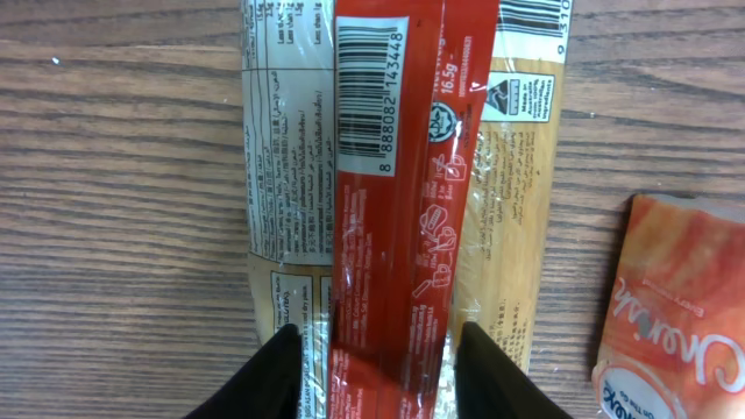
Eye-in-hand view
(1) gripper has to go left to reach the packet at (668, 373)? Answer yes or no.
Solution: No.
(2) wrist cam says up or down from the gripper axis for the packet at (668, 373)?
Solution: Down.
